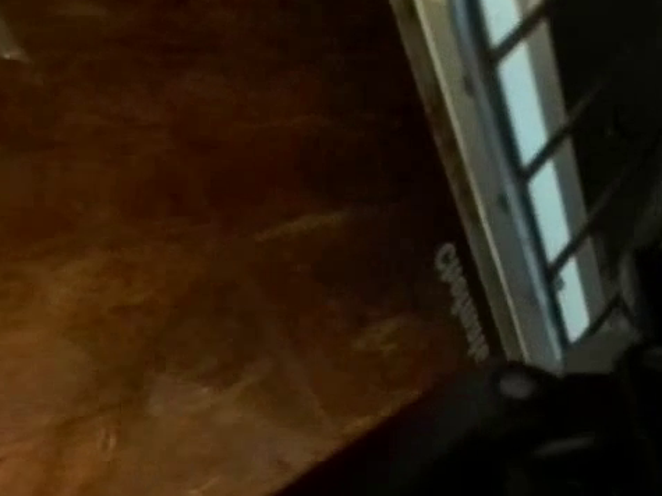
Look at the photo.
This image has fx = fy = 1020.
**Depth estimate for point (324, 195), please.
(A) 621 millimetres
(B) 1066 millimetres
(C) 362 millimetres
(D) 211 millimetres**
D

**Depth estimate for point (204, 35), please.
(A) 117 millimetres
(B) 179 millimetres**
B

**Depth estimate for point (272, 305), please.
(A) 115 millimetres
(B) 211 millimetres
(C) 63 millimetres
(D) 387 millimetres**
B

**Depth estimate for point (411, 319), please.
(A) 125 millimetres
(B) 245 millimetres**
B

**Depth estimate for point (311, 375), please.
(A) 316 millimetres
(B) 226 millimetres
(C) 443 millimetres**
B

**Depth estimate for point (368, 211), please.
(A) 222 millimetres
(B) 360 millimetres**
A

